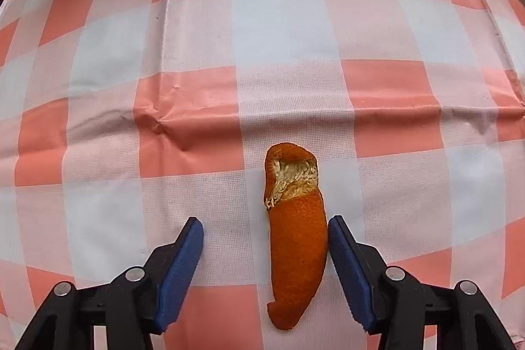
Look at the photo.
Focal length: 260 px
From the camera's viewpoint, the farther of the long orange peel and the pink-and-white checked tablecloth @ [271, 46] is the pink-and-white checked tablecloth.
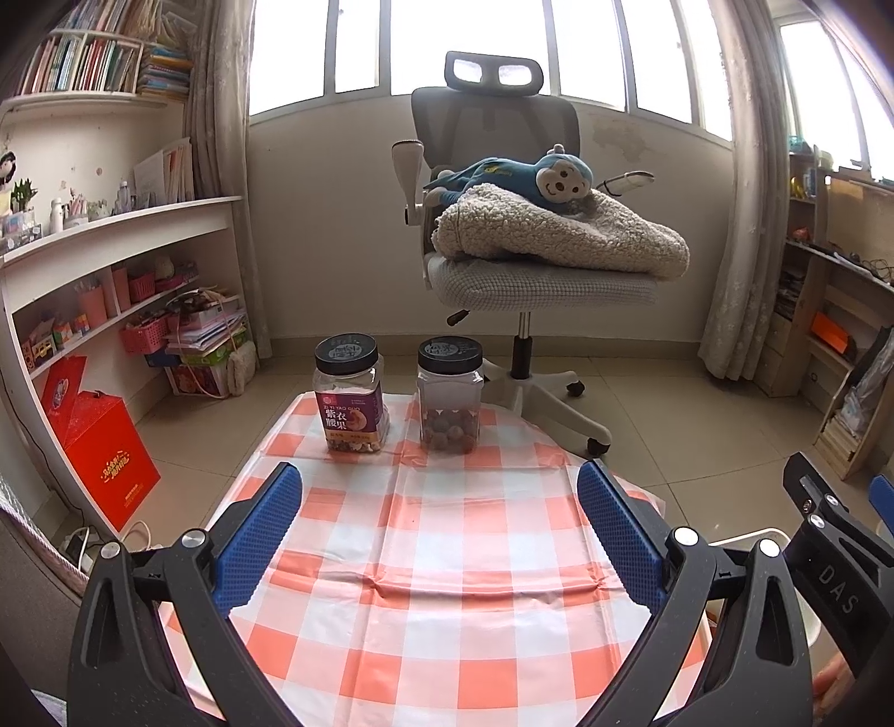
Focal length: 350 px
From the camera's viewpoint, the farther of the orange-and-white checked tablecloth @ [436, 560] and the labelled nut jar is the labelled nut jar.
